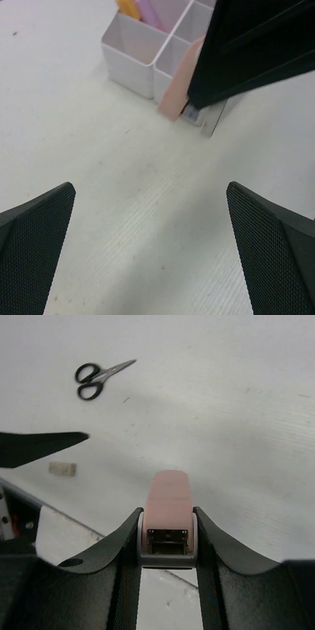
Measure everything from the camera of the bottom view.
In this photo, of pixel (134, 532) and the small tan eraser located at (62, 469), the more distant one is the small tan eraser located at (62, 469).
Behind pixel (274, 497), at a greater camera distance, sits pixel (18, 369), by 9 inches.
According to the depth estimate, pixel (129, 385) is 15 inches from the camera.
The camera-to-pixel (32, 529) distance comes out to 20 inches.
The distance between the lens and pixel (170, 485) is 6 inches.
